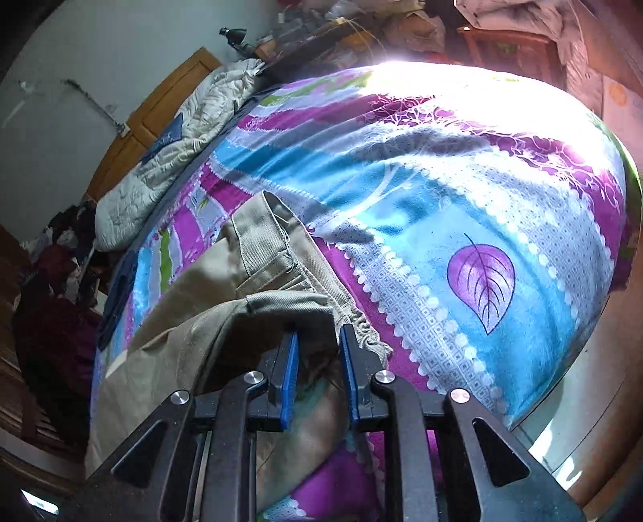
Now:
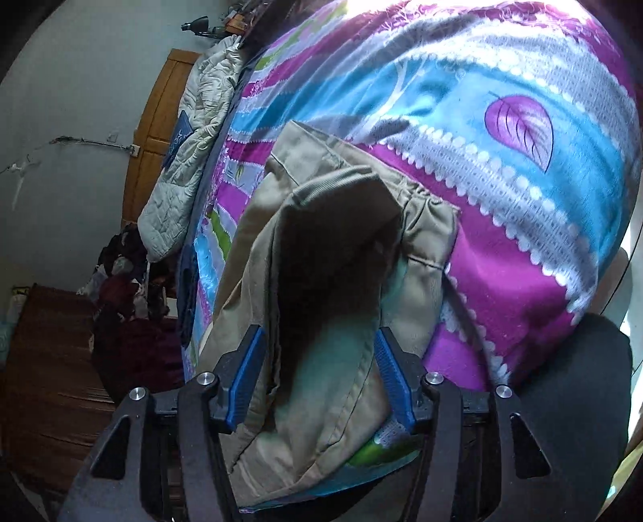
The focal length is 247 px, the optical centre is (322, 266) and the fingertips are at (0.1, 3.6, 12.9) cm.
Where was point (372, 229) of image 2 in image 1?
[306, 352]
